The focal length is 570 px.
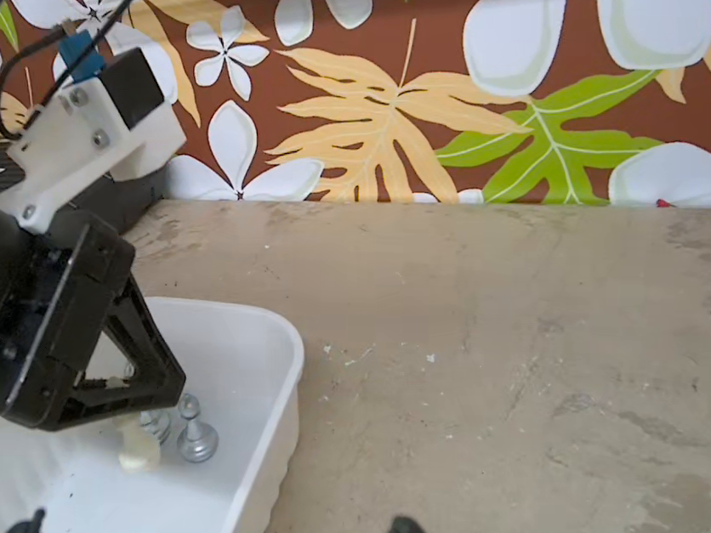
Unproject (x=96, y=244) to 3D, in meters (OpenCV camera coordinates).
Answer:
(-0.085, -0.006, 0.174)

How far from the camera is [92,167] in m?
0.202

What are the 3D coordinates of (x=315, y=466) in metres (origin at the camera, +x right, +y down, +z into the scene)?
(-0.027, 0.109, 0.351)

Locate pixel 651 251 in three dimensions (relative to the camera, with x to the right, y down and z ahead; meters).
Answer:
(0.220, -0.014, 0.524)

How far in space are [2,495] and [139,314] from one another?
0.169 metres

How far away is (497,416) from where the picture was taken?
0.383m

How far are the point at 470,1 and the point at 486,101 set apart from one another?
91mm

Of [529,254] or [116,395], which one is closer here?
[116,395]

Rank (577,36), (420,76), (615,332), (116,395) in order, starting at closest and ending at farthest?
1. (116,395)
2. (615,332)
3. (577,36)
4. (420,76)

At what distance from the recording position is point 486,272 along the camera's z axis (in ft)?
1.676

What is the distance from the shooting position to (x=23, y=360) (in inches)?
6.19

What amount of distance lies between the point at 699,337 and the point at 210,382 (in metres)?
0.315

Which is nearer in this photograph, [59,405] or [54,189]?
[59,405]

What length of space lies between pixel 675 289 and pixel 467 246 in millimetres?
145

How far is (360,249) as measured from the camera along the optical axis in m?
0.555

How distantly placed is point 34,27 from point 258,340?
555 mm

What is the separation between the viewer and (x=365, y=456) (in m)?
0.358

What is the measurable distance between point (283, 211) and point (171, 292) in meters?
0.169

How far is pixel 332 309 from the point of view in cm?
47.9

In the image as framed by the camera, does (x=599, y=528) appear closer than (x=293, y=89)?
Yes

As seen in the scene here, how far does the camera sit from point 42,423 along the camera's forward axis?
0.163 m

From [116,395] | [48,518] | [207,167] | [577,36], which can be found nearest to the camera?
[116,395]

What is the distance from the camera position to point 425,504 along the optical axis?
1.087ft
